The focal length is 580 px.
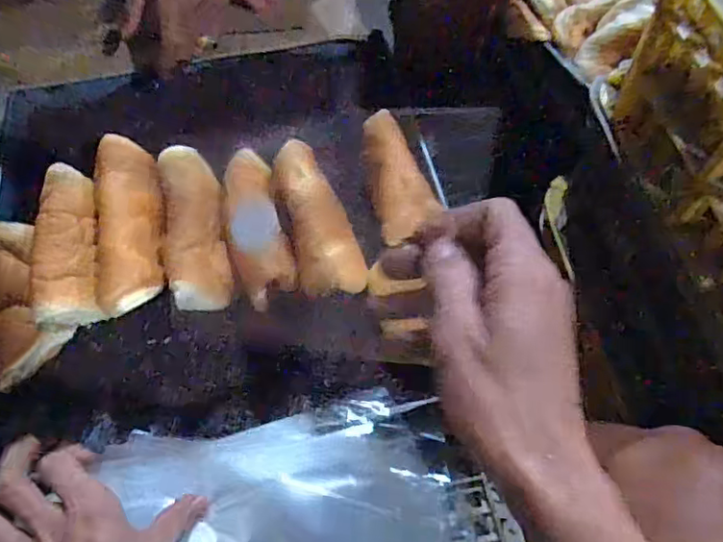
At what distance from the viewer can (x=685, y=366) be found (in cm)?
39.3

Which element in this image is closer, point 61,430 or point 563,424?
point 563,424

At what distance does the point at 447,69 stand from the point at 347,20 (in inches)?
5.23

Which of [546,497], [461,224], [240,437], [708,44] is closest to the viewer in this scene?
[546,497]

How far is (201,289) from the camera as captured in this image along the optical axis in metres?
0.47

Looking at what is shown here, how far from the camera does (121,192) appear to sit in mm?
472

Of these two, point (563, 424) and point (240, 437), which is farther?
point (240, 437)

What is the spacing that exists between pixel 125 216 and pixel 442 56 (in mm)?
386

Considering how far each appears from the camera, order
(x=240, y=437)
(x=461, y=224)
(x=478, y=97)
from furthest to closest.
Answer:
1. (x=478, y=97)
2. (x=240, y=437)
3. (x=461, y=224)

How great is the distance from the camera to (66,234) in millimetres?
479

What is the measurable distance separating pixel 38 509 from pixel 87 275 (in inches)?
8.38

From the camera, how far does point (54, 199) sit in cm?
47.9

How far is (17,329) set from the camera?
478 mm

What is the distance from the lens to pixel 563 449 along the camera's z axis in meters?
0.22

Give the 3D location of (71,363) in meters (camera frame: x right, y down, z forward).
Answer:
(-0.257, 0.082, 0.497)

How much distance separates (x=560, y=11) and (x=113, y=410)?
0.57 metres

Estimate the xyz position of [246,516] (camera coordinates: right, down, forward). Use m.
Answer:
(-0.081, 0.172, 0.400)

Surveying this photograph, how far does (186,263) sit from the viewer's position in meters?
0.47

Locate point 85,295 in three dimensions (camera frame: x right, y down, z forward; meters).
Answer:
(-0.235, 0.021, 0.476)

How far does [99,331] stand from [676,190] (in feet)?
1.51

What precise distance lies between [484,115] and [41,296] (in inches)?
18.79

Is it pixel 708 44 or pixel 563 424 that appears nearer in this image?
pixel 563 424

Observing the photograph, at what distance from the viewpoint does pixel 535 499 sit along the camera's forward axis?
0.722 ft
